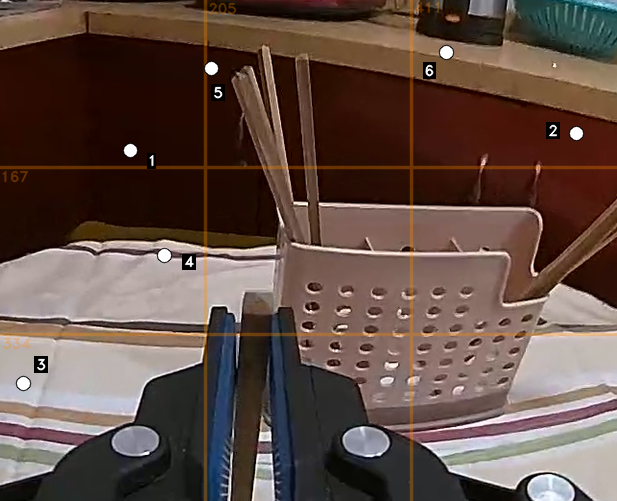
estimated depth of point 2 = 71.1 cm
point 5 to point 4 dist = 38.6 cm
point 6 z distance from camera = 77.0 cm
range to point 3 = 39.1 cm
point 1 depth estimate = 99.4 cm
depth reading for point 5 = 86.9 cm
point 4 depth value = 60.8 cm
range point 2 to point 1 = 72.3 cm
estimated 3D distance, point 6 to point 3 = 66.3 cm
